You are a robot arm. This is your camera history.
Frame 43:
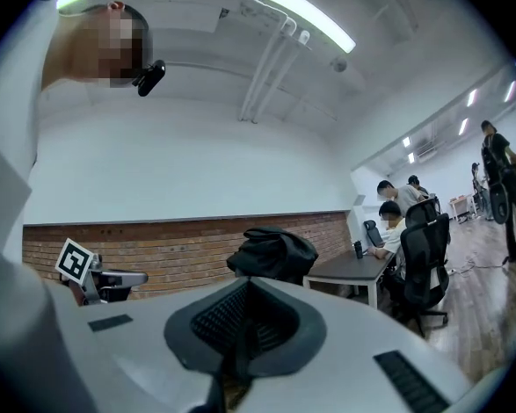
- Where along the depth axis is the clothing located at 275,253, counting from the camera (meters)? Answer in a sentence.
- The z-distance from the camera to the clothing located at 275,253 is 0.46 m.
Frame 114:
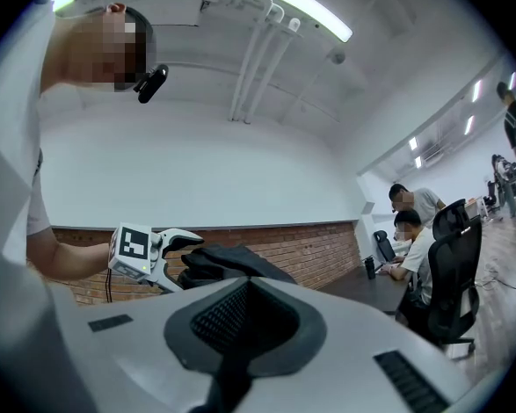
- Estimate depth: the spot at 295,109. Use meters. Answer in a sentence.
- The camera is separated from the spot at 295,109 by 1.74 m.
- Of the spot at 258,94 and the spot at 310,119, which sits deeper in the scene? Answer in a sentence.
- Between the spot at 258,94 and the spot at 310,119, the greater distance from the camera belongs to the spot at 310,119.
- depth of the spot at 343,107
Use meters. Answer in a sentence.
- The spot at 343,107 appears at a camera distance of 1.84 m.
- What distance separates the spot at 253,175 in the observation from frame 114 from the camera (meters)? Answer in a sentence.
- In camera coordinates, the spot at 253,175 in the observation from frame 114 has a depth of 1.22 m.
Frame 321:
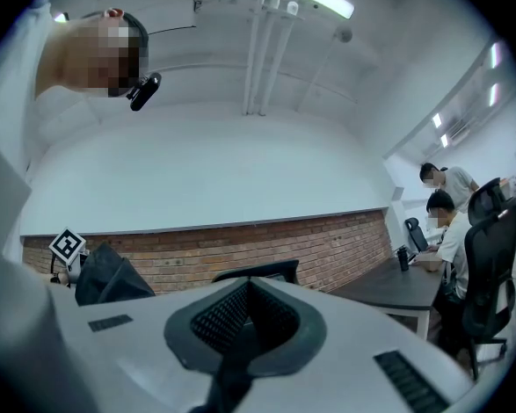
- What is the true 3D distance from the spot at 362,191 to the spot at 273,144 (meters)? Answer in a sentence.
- The real-world distance between the spot at 362,191 and the spot at 273,144 is approximately 1.18 m.
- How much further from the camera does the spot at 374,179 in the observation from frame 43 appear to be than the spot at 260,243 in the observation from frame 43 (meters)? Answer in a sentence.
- The range offset of the spot at 374,179 in the observation from frame 43 beyond the spot at 260,243 in the observation from frame 43 is 2.66 m.
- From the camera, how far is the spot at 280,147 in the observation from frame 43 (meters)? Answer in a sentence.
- Measured from the camera, the spot at 280,147 in the observation from frame 43 is 1.72 m away.
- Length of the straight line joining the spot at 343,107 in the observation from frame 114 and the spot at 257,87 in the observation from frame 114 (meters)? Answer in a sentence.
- The spot at 257,87 in the observation from frame 114 lies at a distance from the spot at 343,107 in the observation from frame 114 of about 1.72 m.
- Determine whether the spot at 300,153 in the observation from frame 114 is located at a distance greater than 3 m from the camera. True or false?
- False.
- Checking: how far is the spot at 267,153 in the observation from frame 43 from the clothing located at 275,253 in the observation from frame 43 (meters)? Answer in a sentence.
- The actual distance between the spot at 267,153 in the observation from frame 43 and the clothing located at 275,253 in the observation from frame 43 is close to 1.39 m.
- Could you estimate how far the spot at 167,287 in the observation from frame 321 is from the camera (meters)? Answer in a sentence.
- Looking through the camera, the spot at 167,287 in the observation from frame 321 is about 0.72 m away.
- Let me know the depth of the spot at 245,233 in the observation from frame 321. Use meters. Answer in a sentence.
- The camera sees the spot at 245,233 in the observation from frame 321 at a depth of 1.00 m.
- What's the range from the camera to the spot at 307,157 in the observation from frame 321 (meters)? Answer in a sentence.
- The scene depth at the spot at 307,157 in the observation from frame 321 is 1.33 m.
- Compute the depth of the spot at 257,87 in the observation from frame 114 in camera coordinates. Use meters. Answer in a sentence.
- From where the picture was taken, the spot at 257,87 in the observation from frame 114 is about 1.22 m away.
